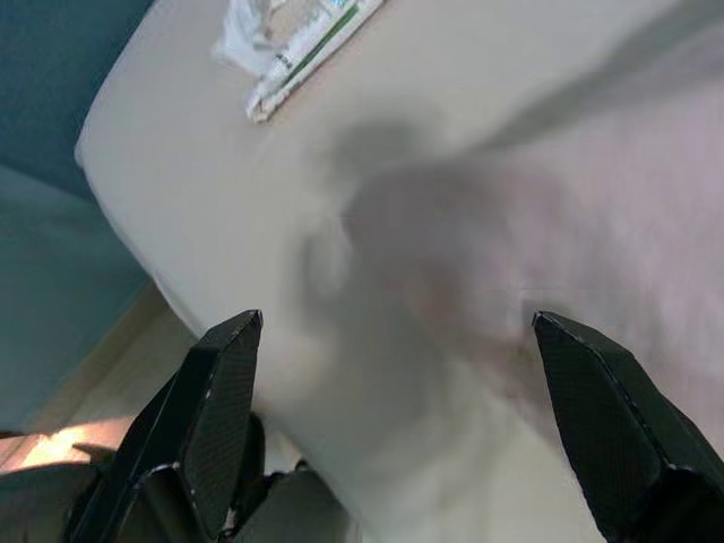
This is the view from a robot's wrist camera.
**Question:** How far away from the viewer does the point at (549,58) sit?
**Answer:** 24.2 cm.

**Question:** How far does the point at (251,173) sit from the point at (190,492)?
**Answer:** 24.2 cm.

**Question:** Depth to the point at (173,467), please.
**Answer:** 6.5 cm.

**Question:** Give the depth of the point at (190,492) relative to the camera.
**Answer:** 6.8 cm.

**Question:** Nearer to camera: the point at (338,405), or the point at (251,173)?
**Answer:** The point at (338,405).

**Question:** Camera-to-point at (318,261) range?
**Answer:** 25.3 cm.

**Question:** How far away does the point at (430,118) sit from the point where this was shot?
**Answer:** 25.4 cm.

